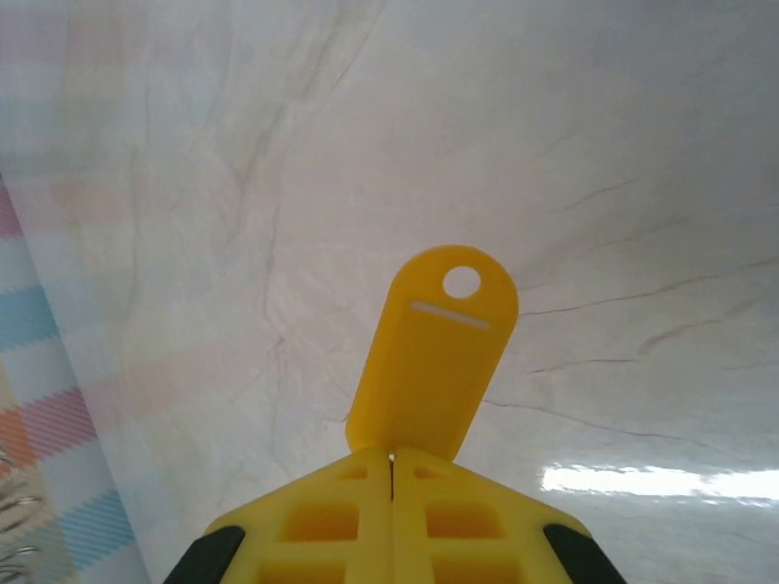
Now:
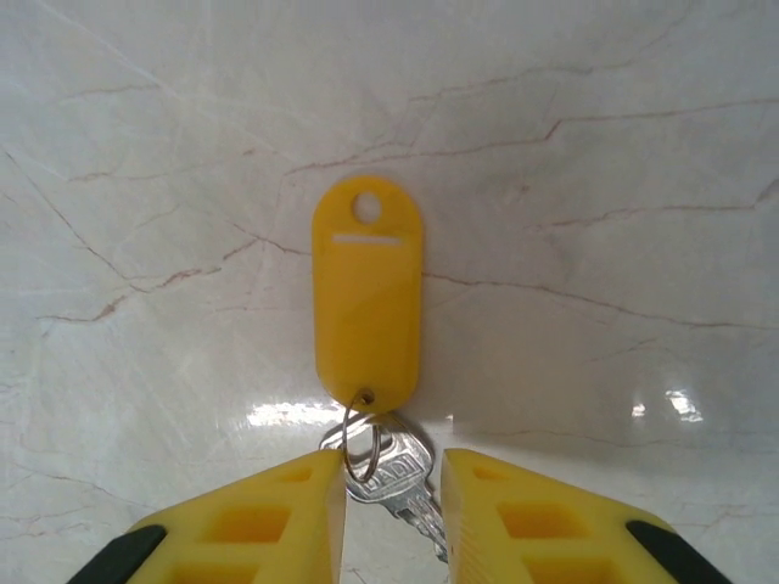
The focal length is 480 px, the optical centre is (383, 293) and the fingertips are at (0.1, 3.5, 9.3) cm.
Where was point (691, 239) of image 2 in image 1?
[609, 379]
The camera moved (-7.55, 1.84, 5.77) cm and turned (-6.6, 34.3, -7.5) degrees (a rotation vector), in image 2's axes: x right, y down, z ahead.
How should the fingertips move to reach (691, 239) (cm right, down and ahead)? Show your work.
Match in image 1: (609, 379)
Lens distortion: small
Corrected for the turn = (609, 379) rotated by (6.6, -34.3, 7.5) degrees = (297, 325)
Parallax in x = 297 - 691 = -394 px
Pixels from centre = 297 - 383 = -86 px
Depth = (focal length * move right - pixels from centre * move ahead) / parallax = (480 * (-7.55) - (-86) * 5.77) / (-394) = (-3624 - (-496.22)) / (-394) = -3127.78 / (-394) = 7.9 cm
Right of the camera = (x - centre x) * depth / focal length = (691 - 383) * 7.9 / 480 = 5.1 cm
Down from the camera = (y - centre y) * depth / focal length = (239 - 293) * 7.9 / 480 = -0.9 cm
From the fingertips = (right, down, depth) - fingertips = (5.1, -0.9, 7.9) - (0.1, 3.5, 9.3) = (5.0, -4.4, -1.4) cm
Between the fingers? no
